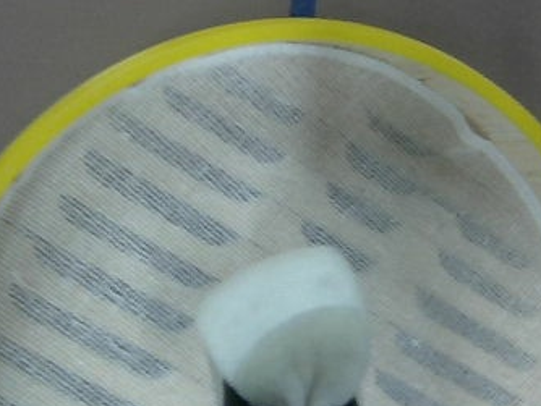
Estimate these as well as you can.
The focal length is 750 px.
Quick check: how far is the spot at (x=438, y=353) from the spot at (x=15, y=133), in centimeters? 16.8cm
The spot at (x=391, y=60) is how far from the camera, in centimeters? 24.8cm
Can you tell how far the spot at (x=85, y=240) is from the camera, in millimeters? 239mm
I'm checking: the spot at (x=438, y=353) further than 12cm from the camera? yep
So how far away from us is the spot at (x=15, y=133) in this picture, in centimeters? 24.9cm
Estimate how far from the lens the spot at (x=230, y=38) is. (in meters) 0.230m
